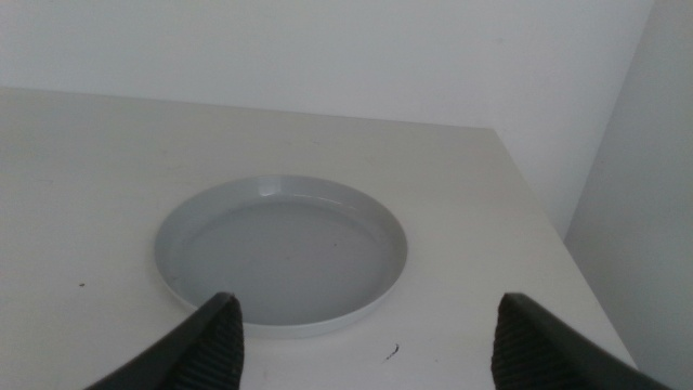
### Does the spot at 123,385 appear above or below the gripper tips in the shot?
The spot at 123,385 appears below the gripper tips in the shot.

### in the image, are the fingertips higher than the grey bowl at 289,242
No.

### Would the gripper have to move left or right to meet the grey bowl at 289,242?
Left, that's it.

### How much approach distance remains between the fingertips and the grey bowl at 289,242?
Close to 26.4 centimeters.

